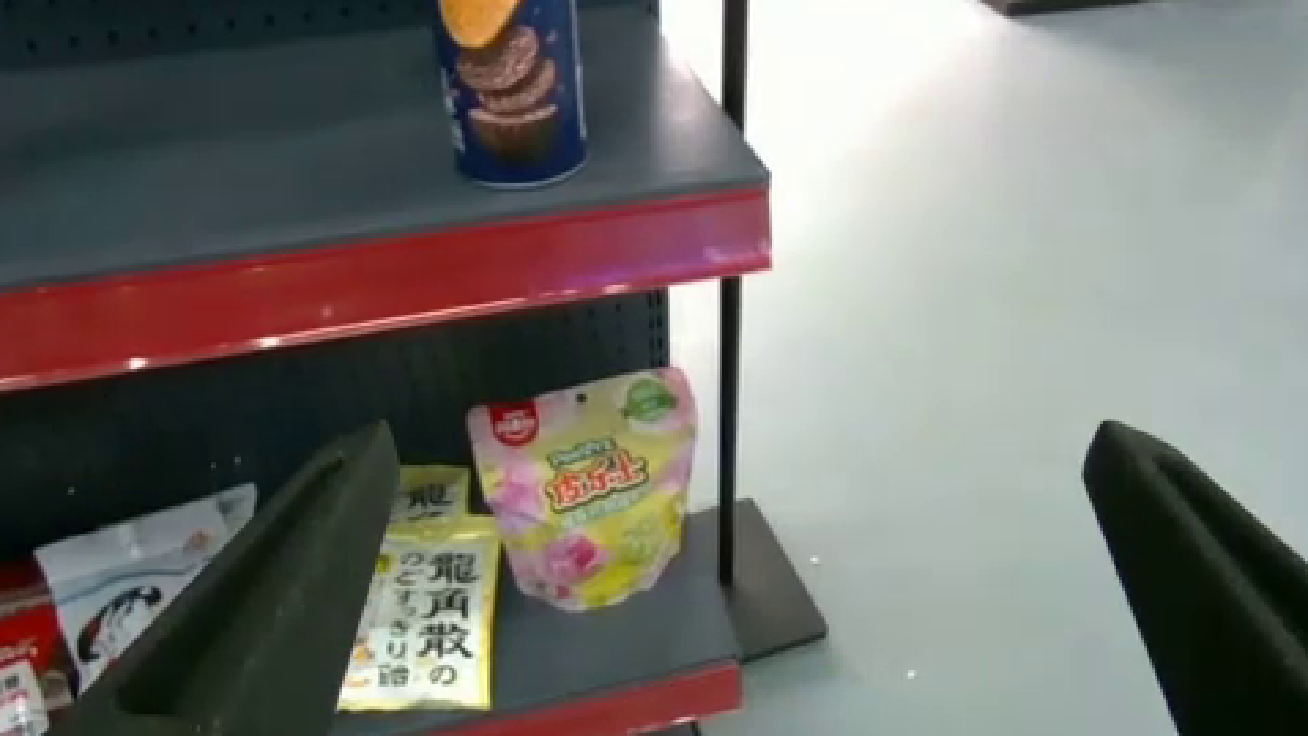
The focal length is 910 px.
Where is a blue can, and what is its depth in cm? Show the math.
Pixel: (510, 31)
Edges: (445, 91), (581, 83)
Size in the image = √((581 - 445)² + (91 - 83)²) = 136 px
True size ≈ 6.3 cm
Depth = focal length × true size / size in the image = 910 × 6.3 / 136 = 42.2 cm
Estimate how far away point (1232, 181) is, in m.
2.576
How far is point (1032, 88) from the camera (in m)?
2.973
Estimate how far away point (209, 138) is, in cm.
49.9
